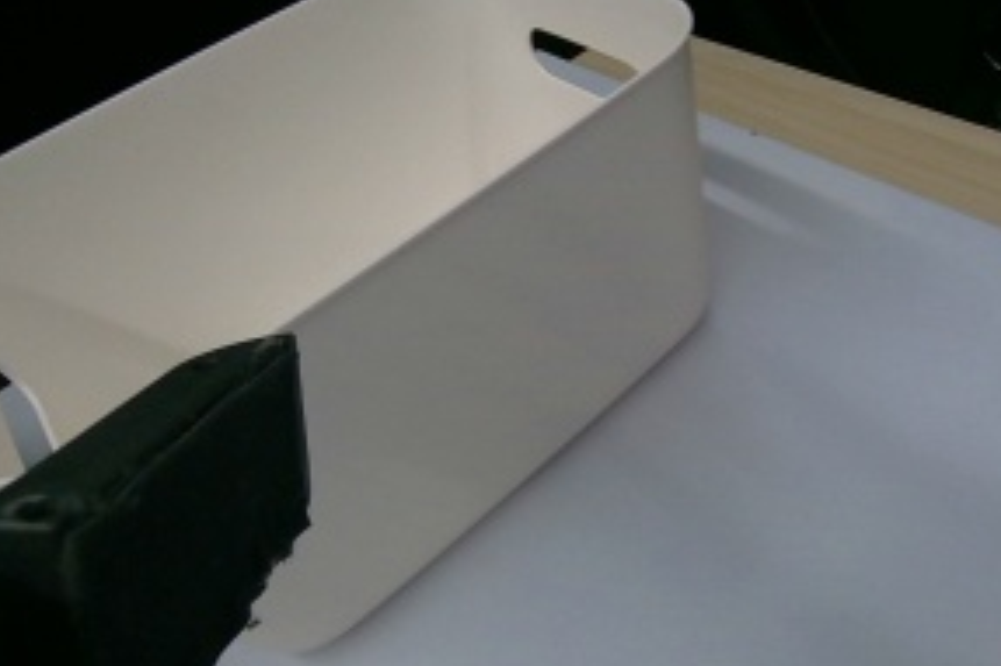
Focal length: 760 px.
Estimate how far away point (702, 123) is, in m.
0.461
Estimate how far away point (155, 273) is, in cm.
34.1
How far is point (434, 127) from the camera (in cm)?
40.3
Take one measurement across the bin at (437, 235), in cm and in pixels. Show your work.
Physical span ≈ 22.8 cm
Opposite edges: (211, 50), (459, 534)
Span in the image = √((459 − 211)² + (534 − 50)²) = 544 px
